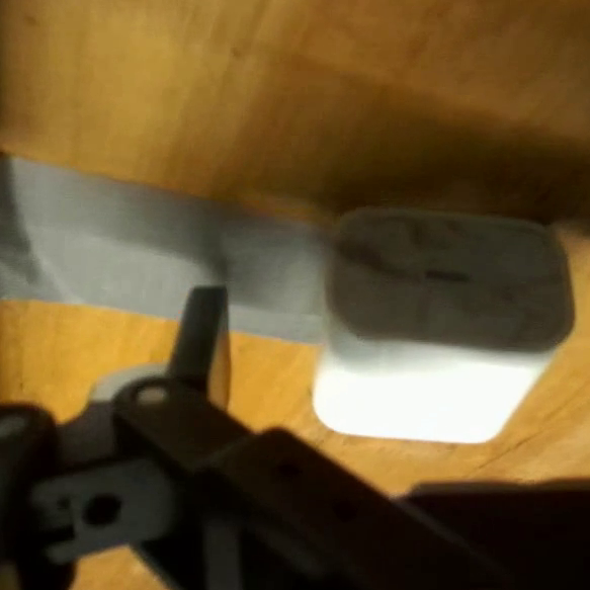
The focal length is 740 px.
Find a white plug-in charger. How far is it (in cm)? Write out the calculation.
Position in the image: (447, 289)
Opposite edges: (327, 317), (564, 338)
Span in pixels = √((564 − 327)² + (338 − 317)²) = 238 px
Physical span ≈ 4.0 cm
Depth = focal length × physical span / span in pixels = 740 × 4.0 / 238 = 12.4 cm
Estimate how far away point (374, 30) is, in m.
0.107
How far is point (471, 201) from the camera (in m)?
0.138
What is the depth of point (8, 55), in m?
0.113
